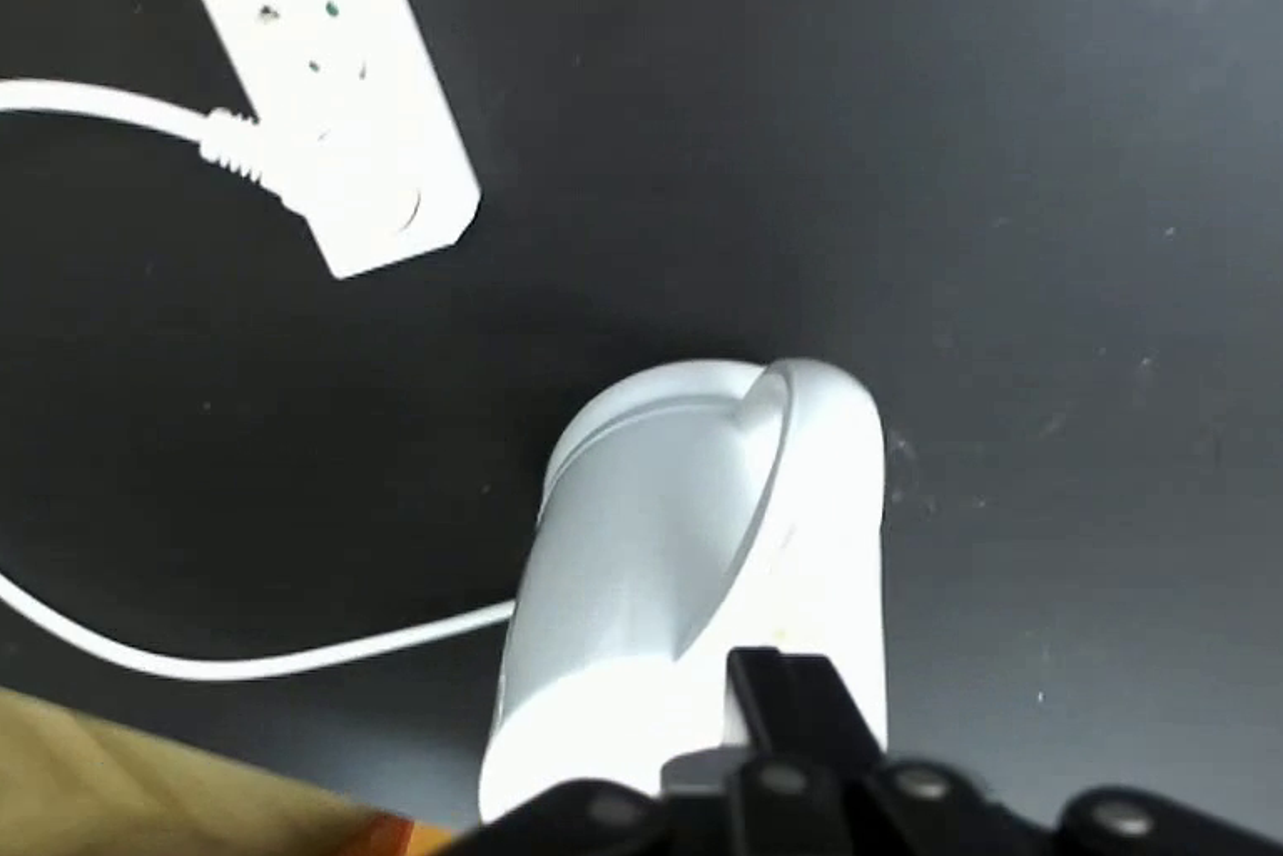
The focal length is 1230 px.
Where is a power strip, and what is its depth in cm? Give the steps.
Location: (324, 42)
Endpoints: (269, 139), (434, 69)
Apparent span = √((434 − 269)² + (139 − 69)²) = 179 px
True span ≈ 6.1 cm
Depth = focal length × true span / apparent span = 1230 × 6.1 / 179 = 41.9 cm
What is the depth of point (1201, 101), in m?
0.39
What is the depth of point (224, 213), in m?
0.45
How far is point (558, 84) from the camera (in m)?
0.41
